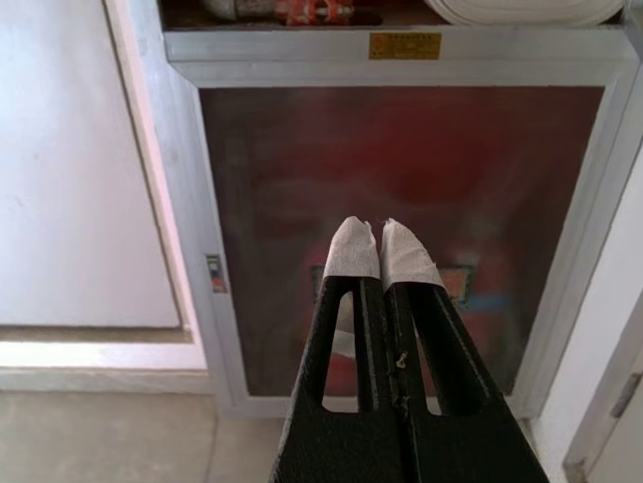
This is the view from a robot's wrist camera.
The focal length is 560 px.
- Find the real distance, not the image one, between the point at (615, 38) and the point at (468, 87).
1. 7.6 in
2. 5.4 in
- 1
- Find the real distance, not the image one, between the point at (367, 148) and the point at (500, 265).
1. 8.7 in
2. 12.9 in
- 2
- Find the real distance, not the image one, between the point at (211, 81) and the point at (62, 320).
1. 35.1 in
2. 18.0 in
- 1
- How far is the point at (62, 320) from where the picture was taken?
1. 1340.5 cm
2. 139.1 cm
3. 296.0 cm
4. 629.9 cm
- 2
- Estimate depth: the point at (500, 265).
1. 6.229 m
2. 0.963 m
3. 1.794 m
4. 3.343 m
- 2
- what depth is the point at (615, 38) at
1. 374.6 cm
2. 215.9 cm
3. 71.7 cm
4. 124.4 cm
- 3
